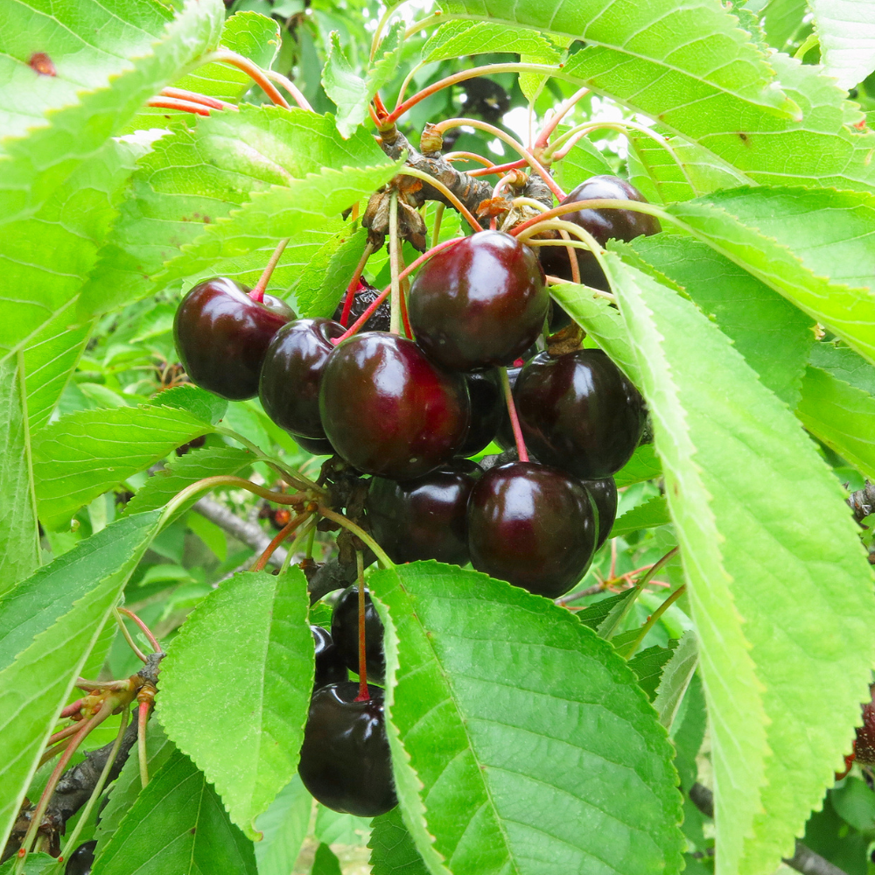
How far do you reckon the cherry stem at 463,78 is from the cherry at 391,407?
8.2 centimeters
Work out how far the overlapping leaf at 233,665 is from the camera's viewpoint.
19.2 centimeters
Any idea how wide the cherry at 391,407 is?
2.7 centimeters
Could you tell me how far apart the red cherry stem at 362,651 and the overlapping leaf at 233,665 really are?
3.0 centimeters
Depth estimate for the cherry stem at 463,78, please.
23.3 centimeters
